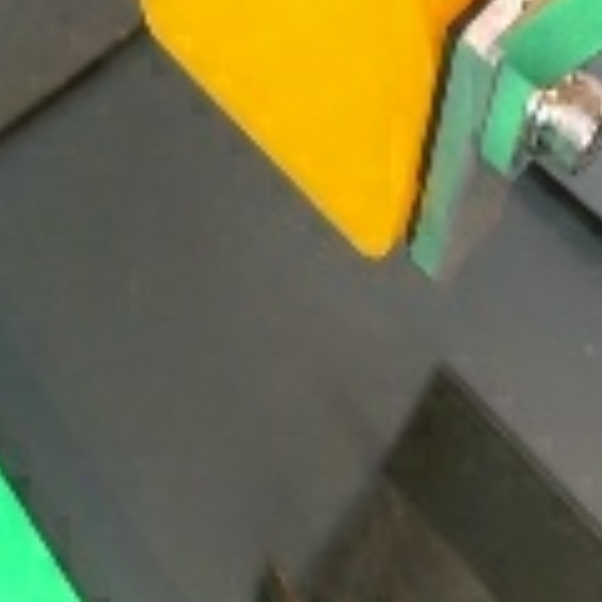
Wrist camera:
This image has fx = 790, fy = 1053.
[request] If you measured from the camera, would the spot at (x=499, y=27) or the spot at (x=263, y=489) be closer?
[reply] The spot at (x=499, y=27)
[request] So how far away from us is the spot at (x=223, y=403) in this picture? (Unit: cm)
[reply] 32.2 cm
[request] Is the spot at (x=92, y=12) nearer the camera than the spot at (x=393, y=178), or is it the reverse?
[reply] The spot at (x=393, y=178)
